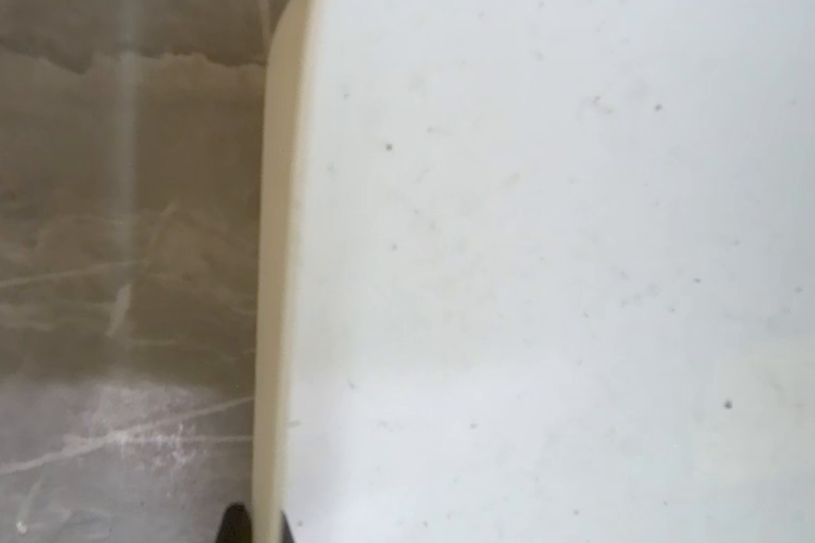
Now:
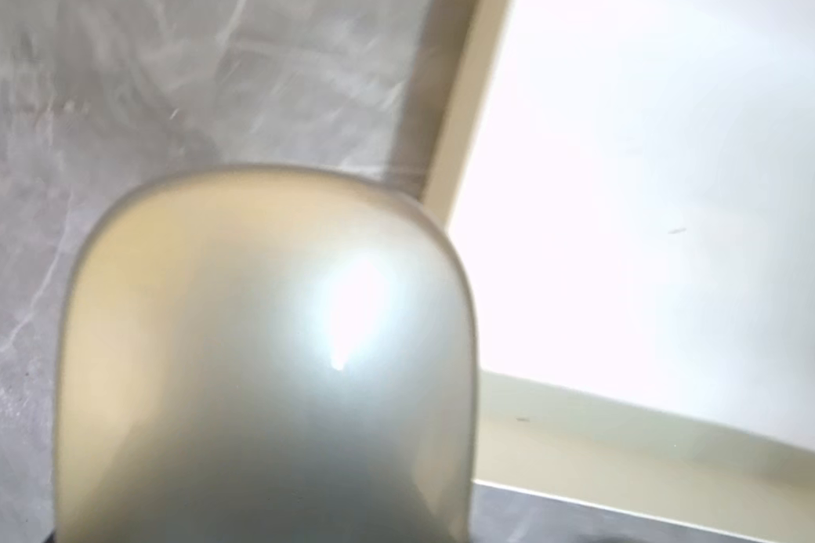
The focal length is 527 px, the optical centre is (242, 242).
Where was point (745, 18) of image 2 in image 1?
out of view
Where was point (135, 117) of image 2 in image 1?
out of view
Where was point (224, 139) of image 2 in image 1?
out of view
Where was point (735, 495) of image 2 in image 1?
out of view
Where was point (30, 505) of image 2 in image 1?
out of view
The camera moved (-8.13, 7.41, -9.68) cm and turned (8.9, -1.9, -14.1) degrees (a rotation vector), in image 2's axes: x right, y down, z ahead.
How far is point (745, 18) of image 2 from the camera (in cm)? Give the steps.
Match in image 1: out of view, so can't triangulate
Depth ≈ 20.1 cm
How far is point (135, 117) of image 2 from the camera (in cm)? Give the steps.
Match in image 1: out of view, so can't triangulate
Depth ≈ 19.3 cm
